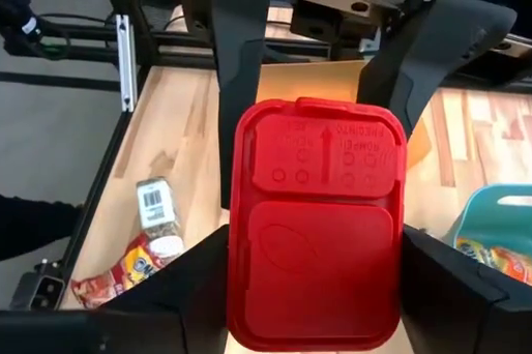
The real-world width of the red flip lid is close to 4.5 cm.
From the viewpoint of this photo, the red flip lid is 8.8 cm away.
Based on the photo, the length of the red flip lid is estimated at 6.4 cm.
